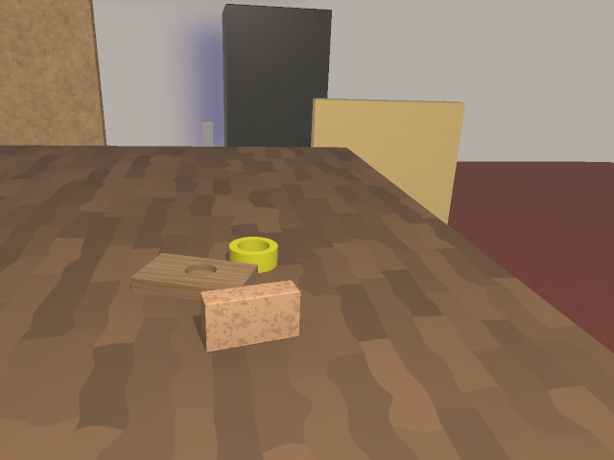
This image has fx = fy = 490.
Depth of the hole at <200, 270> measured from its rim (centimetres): 0.6 centimetres
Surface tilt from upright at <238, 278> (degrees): 90°
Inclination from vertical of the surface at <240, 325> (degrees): 0°
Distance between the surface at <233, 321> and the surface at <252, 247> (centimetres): 16.7 centimetres
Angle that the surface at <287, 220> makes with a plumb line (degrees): 90°
